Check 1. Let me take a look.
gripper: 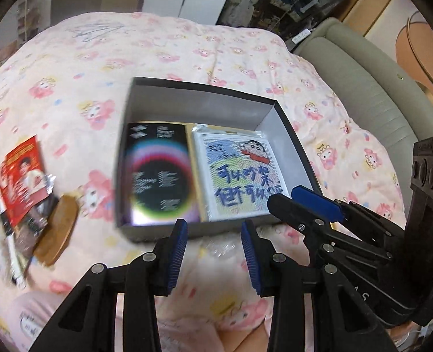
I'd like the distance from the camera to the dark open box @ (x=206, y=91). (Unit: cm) 29.8 centimeters
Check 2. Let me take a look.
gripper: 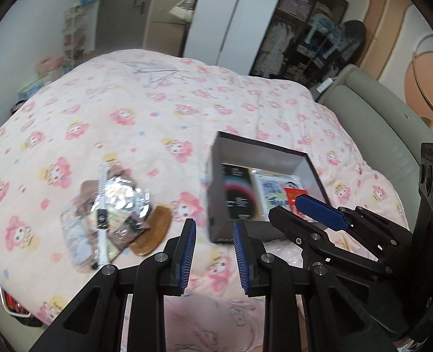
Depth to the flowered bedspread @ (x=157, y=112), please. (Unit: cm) 56.8 centimeters
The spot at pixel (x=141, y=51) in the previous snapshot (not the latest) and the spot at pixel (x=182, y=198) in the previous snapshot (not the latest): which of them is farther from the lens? the spot at pixel (x=141, y=51) in the previous snapshot (not the latest)
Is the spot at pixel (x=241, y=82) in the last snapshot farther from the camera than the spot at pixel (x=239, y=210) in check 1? yes
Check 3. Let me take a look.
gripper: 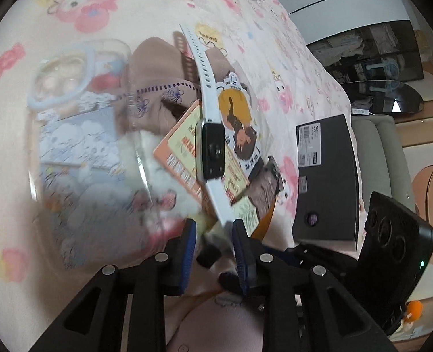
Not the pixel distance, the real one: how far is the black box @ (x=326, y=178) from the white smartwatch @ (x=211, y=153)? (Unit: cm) 23.0 centimeters
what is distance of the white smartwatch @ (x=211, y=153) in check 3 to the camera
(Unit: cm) 11.9 centimeters
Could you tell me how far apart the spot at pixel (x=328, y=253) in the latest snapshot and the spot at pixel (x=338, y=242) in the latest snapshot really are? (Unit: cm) 8.8 centimeters
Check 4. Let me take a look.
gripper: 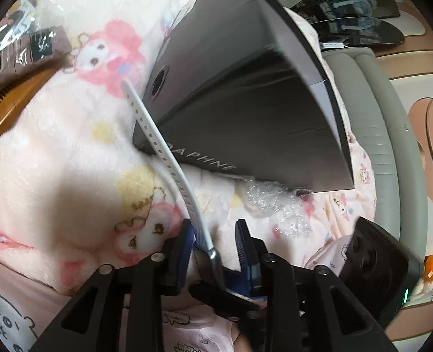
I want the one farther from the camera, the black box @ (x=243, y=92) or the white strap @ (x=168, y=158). the white strap
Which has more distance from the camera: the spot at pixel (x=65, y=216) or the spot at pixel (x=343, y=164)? the spot at pixel (x=343, y=164)
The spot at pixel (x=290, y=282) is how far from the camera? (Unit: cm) 6.1 centimeters
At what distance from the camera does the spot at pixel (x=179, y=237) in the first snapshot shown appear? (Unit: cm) 9.2 centimeters
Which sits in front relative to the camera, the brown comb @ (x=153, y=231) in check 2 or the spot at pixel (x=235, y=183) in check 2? the brown comb @ (x=153, y=231) in check 2
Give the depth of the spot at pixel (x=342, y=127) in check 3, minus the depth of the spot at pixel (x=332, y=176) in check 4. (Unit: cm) 9.9 centimeters
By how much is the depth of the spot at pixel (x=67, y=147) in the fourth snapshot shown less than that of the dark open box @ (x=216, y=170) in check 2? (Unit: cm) 30.1 centimeters
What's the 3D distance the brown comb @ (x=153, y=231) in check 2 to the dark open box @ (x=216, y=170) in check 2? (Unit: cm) 18.2 centimeters
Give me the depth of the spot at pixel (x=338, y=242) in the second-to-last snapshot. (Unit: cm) 20.5 centimeters
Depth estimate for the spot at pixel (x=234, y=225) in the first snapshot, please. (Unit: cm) 24.2 centimeters
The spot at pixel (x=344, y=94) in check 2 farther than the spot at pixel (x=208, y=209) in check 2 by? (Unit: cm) 65.2 centimeters
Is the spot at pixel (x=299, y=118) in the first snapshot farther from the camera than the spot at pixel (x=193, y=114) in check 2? no
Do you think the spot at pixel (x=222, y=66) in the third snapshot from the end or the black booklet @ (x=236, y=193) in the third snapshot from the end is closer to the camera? the black booklet @ (x=236, y=193) in the third snapshot from the end
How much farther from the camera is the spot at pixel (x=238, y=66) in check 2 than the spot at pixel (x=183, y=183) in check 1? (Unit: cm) 145.4 centimeters
